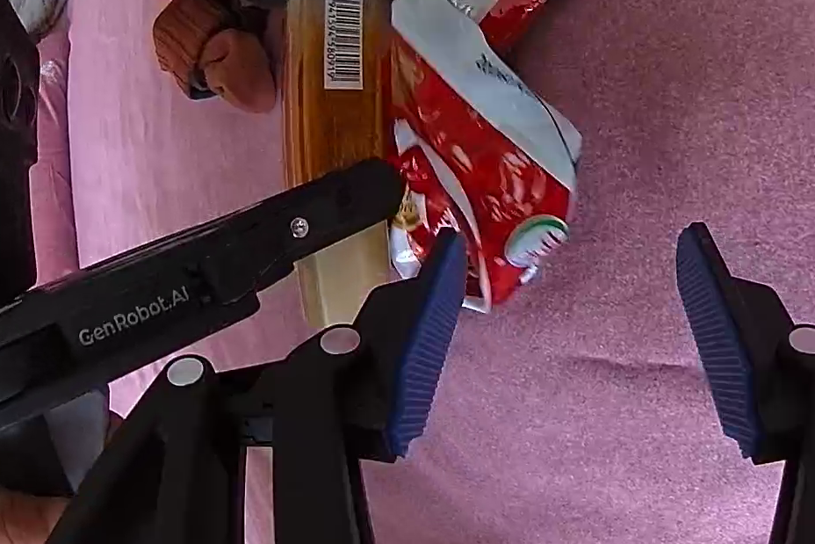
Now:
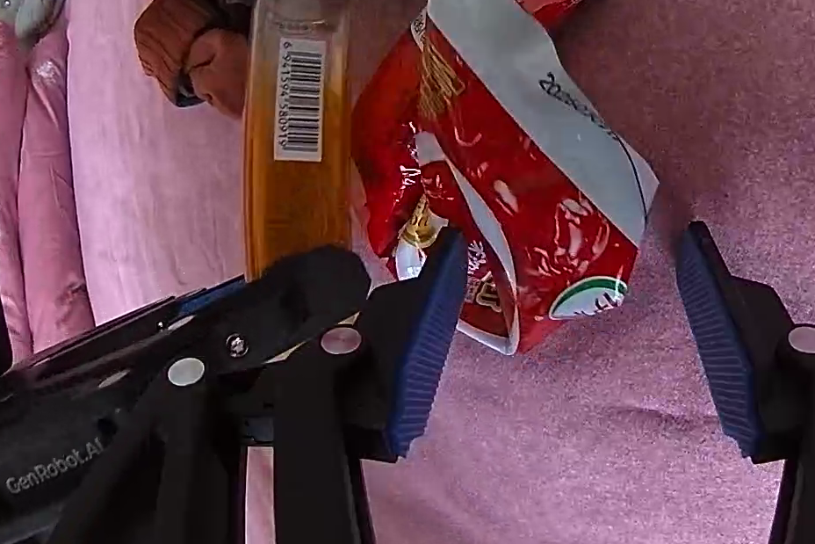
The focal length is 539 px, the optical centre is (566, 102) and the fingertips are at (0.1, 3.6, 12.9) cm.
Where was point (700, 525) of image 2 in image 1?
[650, 471]
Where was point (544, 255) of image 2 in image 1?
[495, 203]
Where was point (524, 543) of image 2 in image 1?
[497, 499]
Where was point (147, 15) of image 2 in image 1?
[165, 15]
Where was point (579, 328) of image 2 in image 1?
[540, 285]
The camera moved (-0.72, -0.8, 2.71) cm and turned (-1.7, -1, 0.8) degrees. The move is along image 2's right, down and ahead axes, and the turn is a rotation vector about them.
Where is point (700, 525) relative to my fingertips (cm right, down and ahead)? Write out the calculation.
Match in image 1: (650, 471)
Lens distortion: too large to triangulate
Estimated depth ≈ 11.1 cm
Right of the camera ≈ 3.7 cm
Down from the camera ≈ 11.7 cm
Offset = (right, down, depth) - fingertips = (3.7, 11.7, 11.1) - (0.1, 3.6, 12.9) = (3.6, 8.1, -1.8) cm
Between the fingers? no
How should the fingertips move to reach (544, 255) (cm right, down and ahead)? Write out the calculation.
Match in image 1: (495, 203)
Lens distortion: small
With the camera's turn undone = (495, 203) rotated by (1.7, 1, -0.8) degrees = (506, 187)
Disparity in y = 187 - 255 = -68 px
Pixels from centre = 187 - 102 = 85 px
Depth = (focal length * move down - pixels from centre * move ahead) / disparity = (539 * (-0.8) - 85 * 2.71) / (-68) = (-431.2 - 230.35) / (-68) = -661.55 / (-68) = 9.7 cm
Right of the camera = (x - centre x) * depth / focal length = (544 - 566) * 9.7 / 539 = -0.4 cm
Down from the camera = (y - centre y) * depth / focal length = (255 - 102) * 9.7 / 539 = 2.8 cm
Offset = (right, down, depth) - fingertips = (-0.4, 2.8, 9.7) - (0.1, 3.6, 12.9) = (-0.5, -0.8, -3.2) cm
Between the fingers? maybe
